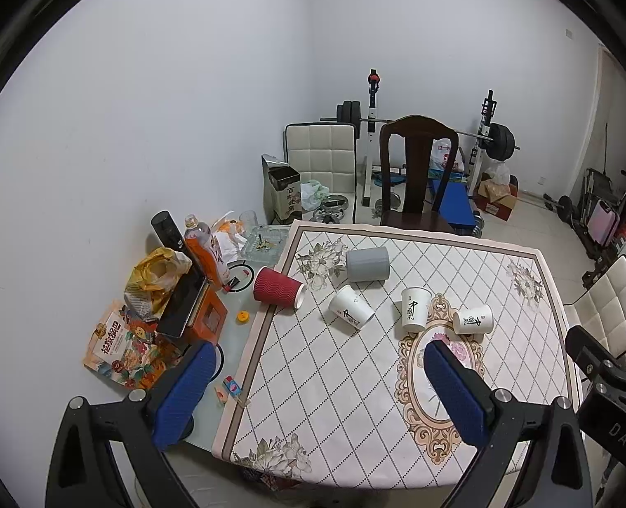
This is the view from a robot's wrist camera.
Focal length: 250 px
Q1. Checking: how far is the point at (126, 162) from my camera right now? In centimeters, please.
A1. The camera is 43.8 cm from the point at (126, 162).

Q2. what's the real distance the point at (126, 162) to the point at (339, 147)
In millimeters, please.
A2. It's about 1149 mm.

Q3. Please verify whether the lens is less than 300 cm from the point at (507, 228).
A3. Yes.

